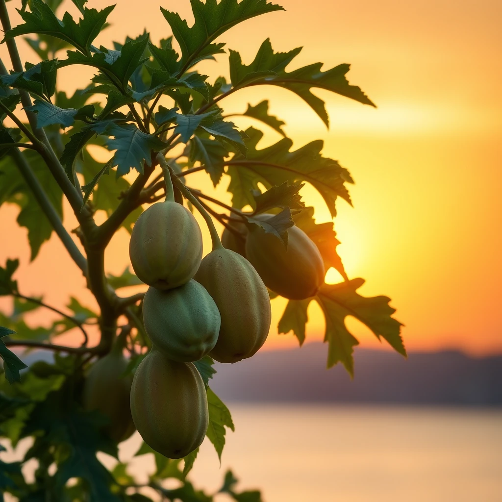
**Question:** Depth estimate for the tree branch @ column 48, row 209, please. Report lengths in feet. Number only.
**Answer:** 5

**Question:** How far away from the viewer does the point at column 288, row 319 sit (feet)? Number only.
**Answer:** 5

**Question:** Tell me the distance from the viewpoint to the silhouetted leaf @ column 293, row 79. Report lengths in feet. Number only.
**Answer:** 5

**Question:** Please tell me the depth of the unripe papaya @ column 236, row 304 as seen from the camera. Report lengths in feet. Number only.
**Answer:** 4

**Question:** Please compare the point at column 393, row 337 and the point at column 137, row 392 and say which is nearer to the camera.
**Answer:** point at column 137, row 392

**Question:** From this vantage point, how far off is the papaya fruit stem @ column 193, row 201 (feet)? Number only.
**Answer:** 4

